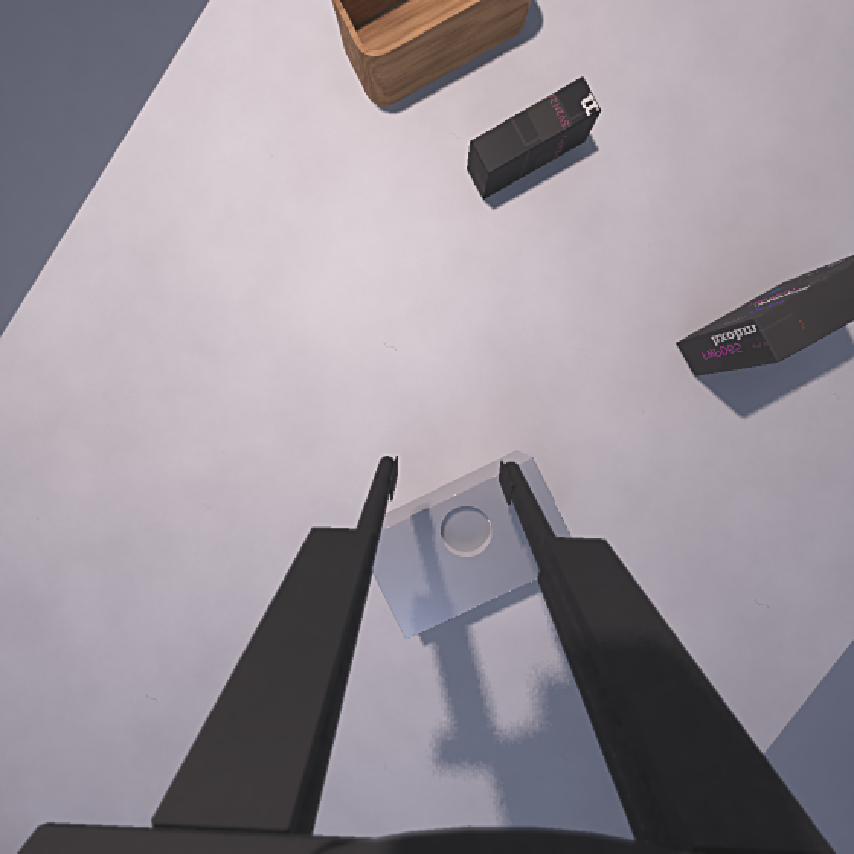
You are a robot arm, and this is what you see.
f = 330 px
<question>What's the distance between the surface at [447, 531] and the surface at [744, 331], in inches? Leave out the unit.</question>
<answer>7.9</answer>
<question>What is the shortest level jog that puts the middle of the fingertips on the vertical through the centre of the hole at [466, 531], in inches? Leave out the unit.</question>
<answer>1.8</answer>
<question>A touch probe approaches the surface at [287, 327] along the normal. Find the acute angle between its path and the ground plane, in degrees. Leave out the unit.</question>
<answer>90</answer>
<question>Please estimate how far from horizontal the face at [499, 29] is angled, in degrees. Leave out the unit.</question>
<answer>90</answer>
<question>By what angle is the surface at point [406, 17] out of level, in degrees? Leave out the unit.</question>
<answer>0</answer>
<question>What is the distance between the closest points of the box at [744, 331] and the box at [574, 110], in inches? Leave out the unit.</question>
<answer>6.0</answer>
